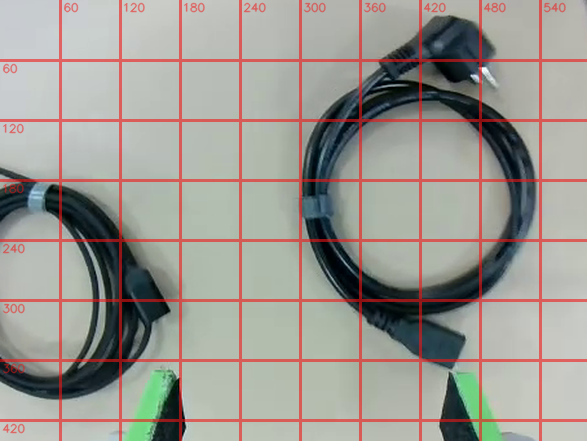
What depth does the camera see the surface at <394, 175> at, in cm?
The distance between the lens and the surface at <394, 175> is 27.5 centimetres.
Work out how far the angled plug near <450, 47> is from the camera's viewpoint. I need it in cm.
The distance between the lens and the angled plug near <450, 47> is 24.2 centimetres.
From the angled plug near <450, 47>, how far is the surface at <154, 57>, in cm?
The surface at <154, 57> lies at a distance from the angled plug near <450, 47> of about 17.7 centimetres.
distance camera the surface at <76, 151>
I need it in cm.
The surface at <76, 151> sits 27.5 centimetres from the camera.
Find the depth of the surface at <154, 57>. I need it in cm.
The depth of the surface at <154, 57> is 27.4 centimetres.
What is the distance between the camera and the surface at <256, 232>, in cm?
From the viewpoint of this photo, the surface at <256, 232> is 27.6 centimetres away.
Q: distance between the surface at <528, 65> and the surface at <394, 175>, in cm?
Straight-line distance, the surface at <528, 65> to the surface at <394, 175>: 12.2 centimetres.
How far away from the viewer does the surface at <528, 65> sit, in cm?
Along the camera's viewing axis, the surface at <528, 65> is 27.2 centimetres out.
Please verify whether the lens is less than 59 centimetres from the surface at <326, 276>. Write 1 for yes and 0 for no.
1
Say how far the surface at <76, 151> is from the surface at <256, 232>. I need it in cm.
Measured point to point, the surface at <76, 151> and the surface at <256, 232> are 12.7 centimetres apart.
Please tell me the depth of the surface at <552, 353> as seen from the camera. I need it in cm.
The distance from the camera to the surface at <552, 353> comes out to 27.7 centimetres.
